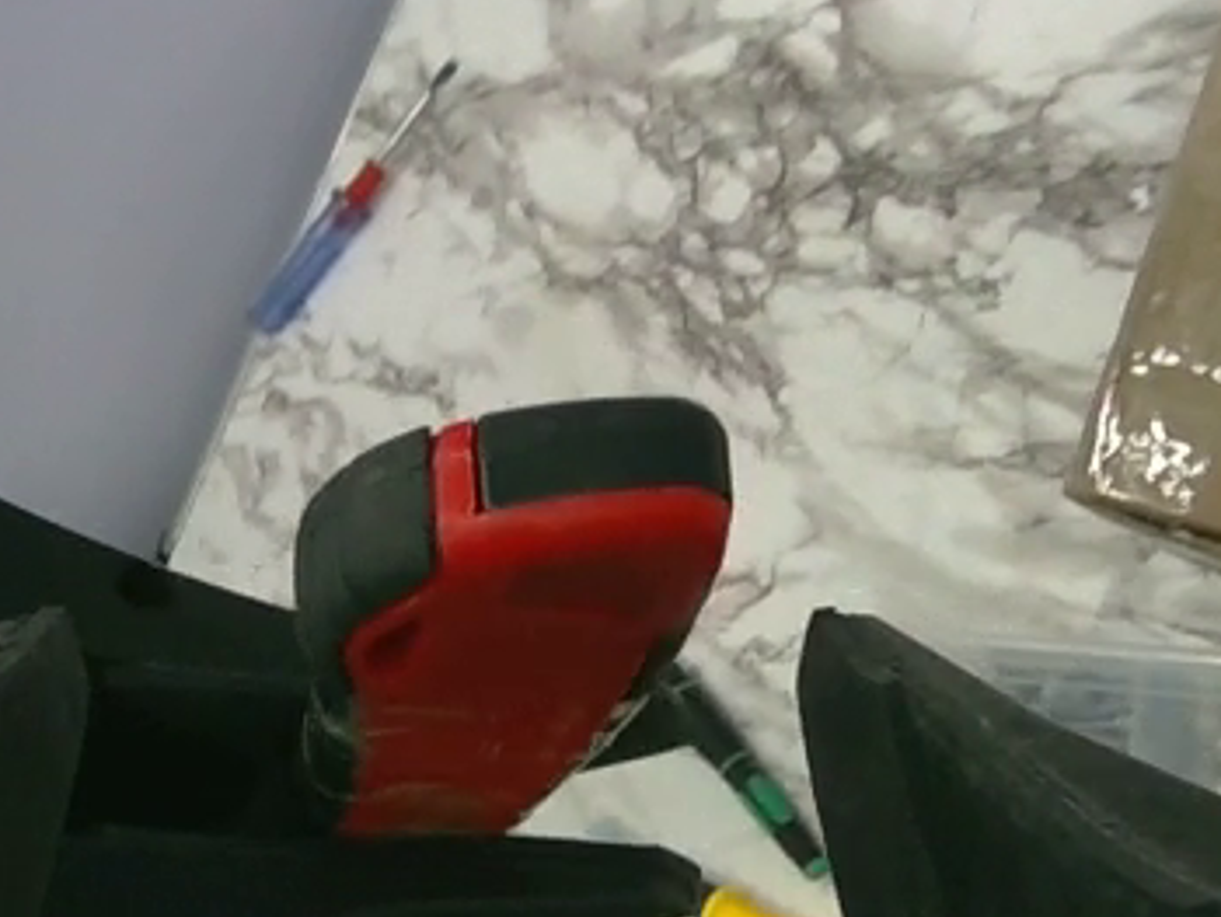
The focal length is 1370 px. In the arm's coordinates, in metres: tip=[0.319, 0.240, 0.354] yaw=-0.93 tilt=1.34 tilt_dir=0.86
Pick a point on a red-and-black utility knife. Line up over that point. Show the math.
Red-and-black utility knife: pixel (504, 573)
Spot straight below the gripper: (435, 642)
Error right in the picture ≈ 0.025 m
Error up in the picture ≈ -0.001 m
Picture right, in the arm's axes = (cos(yaw), sin(yaw)) = (cos(-0.93), sin(-0.93)) = (0.598, -0.802)
Picture up, in the arm's axes = (-sin(yaw), cos(yaw)) = (0.802, 0.598)
Move = error right × picture right + error up × picture up = 0.025 × (0.598, -0.802) + (-0.001) × (0.802, 0.598) = (0.014, -0.021) m
Target = tip + move = (0.319, 0.240) + (0.014, -0.021) = (0.333, 0.219) m
Distance to move = √(0.014² + (-0.021)²) = 0.025 m
Lined up already (within 0.02 m)? 0.025 ≥ 0.02, so no
